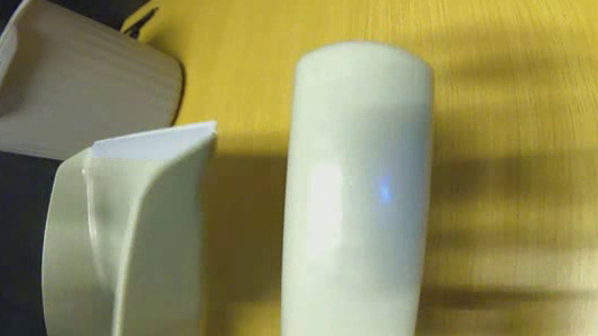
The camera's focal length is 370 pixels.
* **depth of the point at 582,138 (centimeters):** 18.2
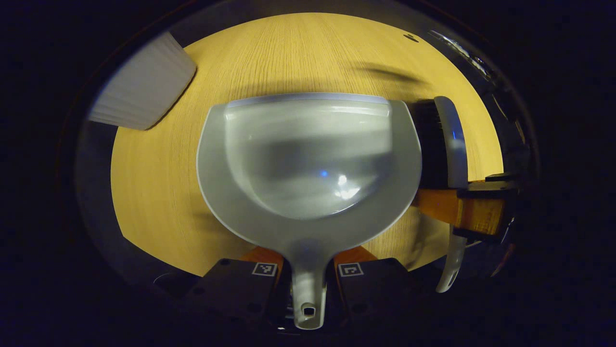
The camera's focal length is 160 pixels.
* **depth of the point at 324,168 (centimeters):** 13.1
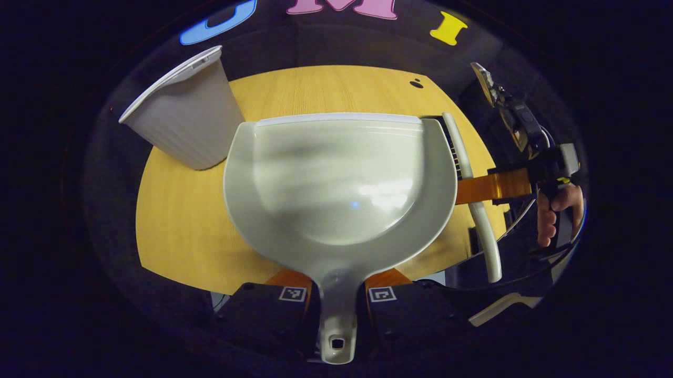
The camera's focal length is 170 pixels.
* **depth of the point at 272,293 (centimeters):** 6.6
